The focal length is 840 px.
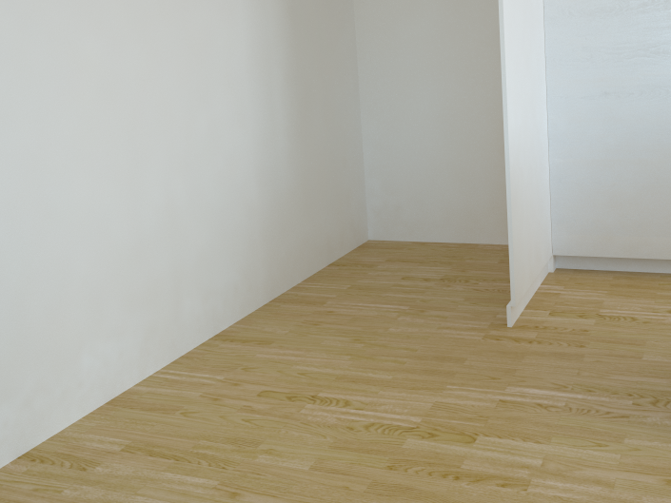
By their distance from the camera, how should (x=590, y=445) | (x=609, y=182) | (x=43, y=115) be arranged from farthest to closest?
(x=609, y=182)
(x=43, y=115)
(x=590, y=445)

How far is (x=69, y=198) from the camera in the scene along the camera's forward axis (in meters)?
3.14

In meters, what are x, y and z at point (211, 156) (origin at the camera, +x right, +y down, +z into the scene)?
(-0.59, -0.46, 4.01)

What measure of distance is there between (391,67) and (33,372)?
10.8ft

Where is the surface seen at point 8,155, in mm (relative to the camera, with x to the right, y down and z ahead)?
(-1120, -328, 2853)

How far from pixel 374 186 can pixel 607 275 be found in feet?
5.71

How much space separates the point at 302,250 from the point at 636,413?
236cm

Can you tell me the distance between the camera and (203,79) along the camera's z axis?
154 inches

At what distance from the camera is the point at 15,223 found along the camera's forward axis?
291 centimetres

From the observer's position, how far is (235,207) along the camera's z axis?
4.23 m

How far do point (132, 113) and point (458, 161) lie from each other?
2606mm

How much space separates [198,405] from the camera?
3.32 metres

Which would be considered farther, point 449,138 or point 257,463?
point 449,138

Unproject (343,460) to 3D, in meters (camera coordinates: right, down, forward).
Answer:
(0.02, 0.67, 2.82)

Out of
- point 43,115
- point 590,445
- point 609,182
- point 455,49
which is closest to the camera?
point 590,445

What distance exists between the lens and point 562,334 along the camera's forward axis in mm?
3815

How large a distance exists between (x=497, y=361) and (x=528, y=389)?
0.30m

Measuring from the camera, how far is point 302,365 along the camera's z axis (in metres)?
3.65

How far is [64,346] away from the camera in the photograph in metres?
3.17

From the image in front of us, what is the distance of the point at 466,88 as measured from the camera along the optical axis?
533 centimetres

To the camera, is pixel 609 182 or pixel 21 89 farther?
pixel 609 182

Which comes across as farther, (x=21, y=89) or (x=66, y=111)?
(x=66, y=111)

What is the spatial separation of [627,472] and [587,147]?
2.31 metres
